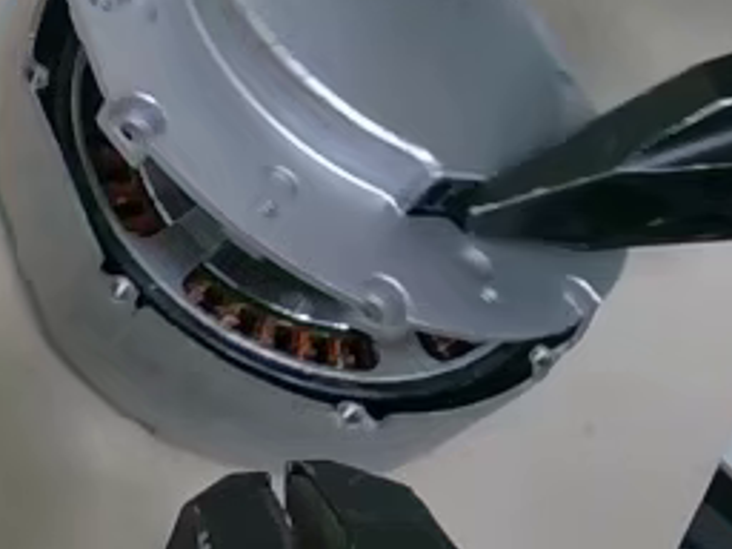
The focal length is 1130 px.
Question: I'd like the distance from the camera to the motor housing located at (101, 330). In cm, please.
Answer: 14.4 centimetres from the camera.

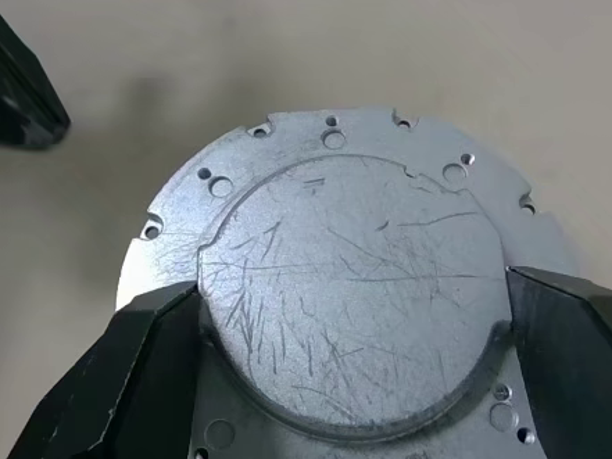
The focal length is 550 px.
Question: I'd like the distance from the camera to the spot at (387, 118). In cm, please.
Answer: 11.5 centimetres from the camera.

